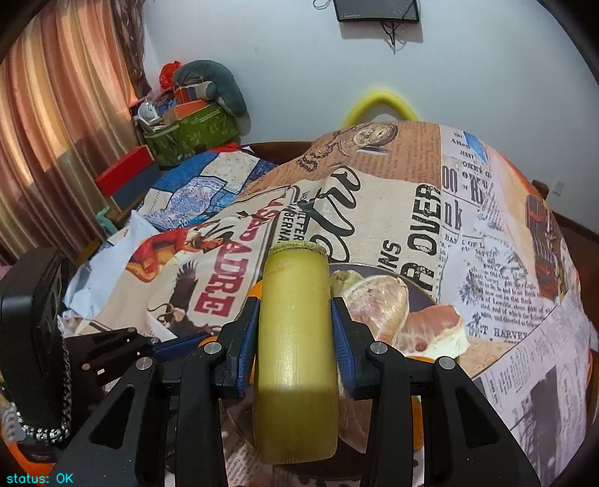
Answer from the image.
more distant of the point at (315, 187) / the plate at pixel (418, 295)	the point at (315, 187)
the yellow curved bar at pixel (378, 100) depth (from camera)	0.98 metres
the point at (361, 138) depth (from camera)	0.42 metres
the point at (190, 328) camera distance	0.20 metres
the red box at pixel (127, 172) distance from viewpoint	0.76 metres
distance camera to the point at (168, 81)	1.24 metres
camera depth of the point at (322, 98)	1.12 metres
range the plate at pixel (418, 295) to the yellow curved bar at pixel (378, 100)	1.19 metres
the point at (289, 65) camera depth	1.02 metres
